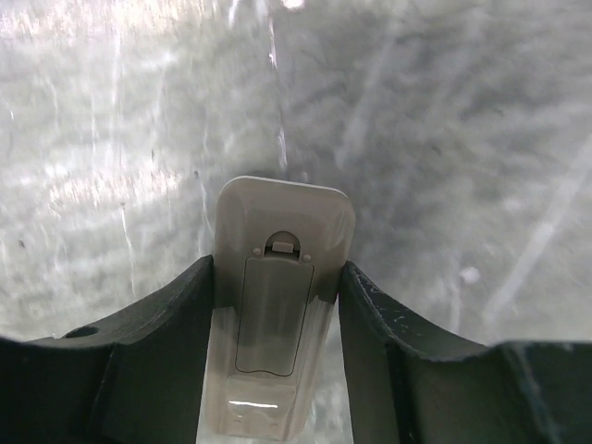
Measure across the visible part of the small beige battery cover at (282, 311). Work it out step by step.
Physical span ≈ 4.5 cm
Edge pixels: (216, 302), (330, 318)
Span in the image = √((330 − 216)² + (318 − 302)²) = 115 px
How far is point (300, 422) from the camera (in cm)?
17.0
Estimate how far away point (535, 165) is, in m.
0.155
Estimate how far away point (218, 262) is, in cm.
13.0
